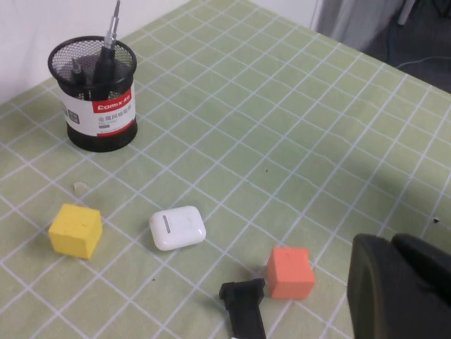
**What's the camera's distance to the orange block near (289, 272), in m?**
Somewhere near 0.403 m.

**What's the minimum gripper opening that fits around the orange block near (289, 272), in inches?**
Looks like 1.9 in.

